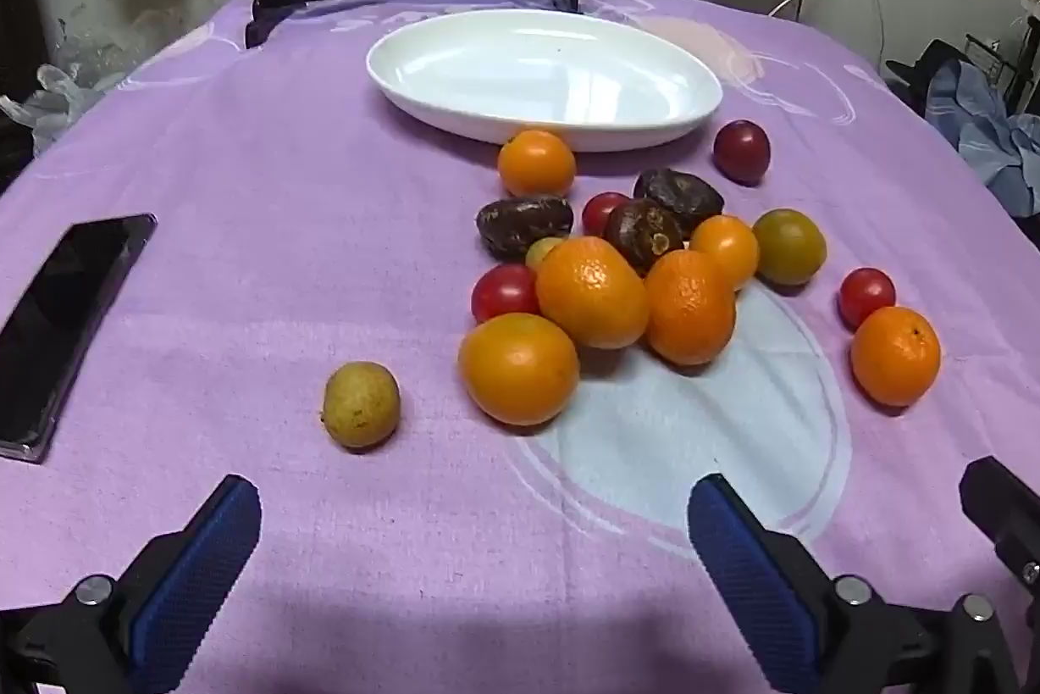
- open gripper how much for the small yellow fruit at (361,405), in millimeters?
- 27 millimeters
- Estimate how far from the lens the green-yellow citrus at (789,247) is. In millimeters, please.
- 211 millimeters
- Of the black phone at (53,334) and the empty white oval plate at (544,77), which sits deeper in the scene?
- the empty white oval plate
